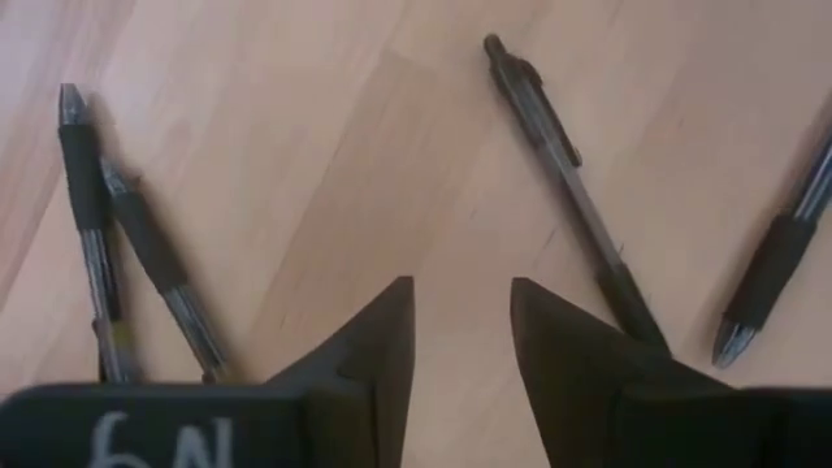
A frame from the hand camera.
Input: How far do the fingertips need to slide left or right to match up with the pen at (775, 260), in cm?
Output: 11.0 centimetres to the right.
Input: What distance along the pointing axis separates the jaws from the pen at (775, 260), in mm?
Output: 32 millimetres.
